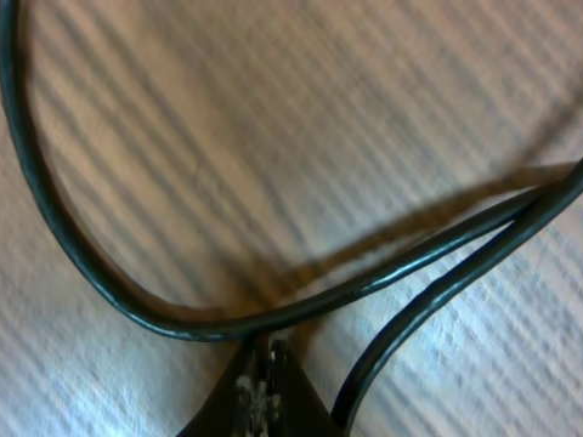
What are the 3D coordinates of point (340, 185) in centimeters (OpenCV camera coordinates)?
(1.2, -0.8, 9.9)

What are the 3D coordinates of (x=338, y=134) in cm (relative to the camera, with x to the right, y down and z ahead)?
(1.1, -2.1, 9.9)

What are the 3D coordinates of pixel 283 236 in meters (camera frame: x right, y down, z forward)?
(-0.002, 0.004, 0.098)

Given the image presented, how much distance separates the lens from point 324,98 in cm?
9.8

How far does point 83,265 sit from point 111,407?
3.7 centimetres

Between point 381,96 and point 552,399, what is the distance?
0.089 meters

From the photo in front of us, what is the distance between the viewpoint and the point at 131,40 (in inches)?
3.74

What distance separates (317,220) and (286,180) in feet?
0.042

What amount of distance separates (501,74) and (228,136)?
0.070m

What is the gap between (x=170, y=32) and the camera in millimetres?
96

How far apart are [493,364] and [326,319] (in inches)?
1.75

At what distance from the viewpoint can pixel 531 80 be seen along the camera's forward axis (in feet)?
0.333

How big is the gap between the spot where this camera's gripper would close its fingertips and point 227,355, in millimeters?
10

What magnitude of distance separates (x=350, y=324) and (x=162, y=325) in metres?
0.047

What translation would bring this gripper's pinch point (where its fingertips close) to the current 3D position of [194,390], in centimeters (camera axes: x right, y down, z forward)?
(-1.8, 0.9, 0.3)

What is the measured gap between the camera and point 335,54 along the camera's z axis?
0.098 metres

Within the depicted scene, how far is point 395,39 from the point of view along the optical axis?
0.099 meters

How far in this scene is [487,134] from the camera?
0.332ft

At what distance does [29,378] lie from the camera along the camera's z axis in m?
0.095

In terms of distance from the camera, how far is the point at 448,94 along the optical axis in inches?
3.95

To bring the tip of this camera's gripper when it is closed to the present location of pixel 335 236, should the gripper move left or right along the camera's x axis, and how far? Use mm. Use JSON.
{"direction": "right", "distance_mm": 17}
